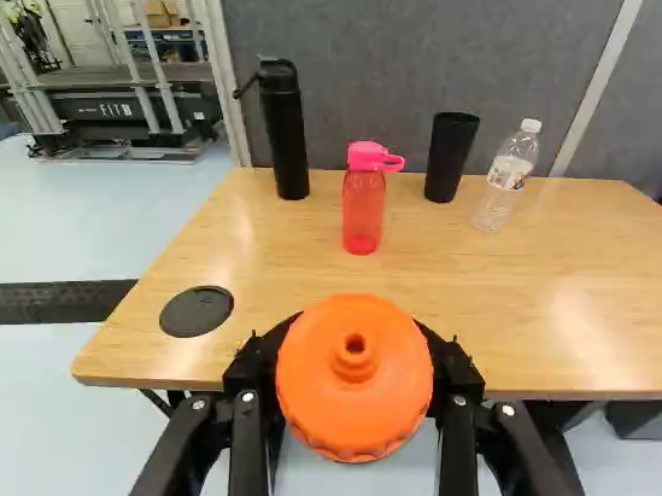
Depth to the black cup at [447, 157], please. Tell me briefly.
Around 586 millimetres.
How far away does the red bottle at [362, 214] sit from the point where this was shot? Answer in a sentence.
That's 453 millimetres.
From the camera, how far is the black flask at [283, 135]? Answer in a sentence.
I'd estimate 590 millimetres.
The spot at pixel [41, 100] and the spot at pixel [462, 484]: which of them is farther from the lens? Answer in a sentence.
The spot at pixel [41, 100] lies farther out.
I want to know how far the spot at pixel [200, 162] is from the camera. Tell me briefly.
Approximately 2797 millimetres.
How far does the camera sit from the spot at pixel [608, 425]? Answer in a sentence.
I'd say 819 millimetres.
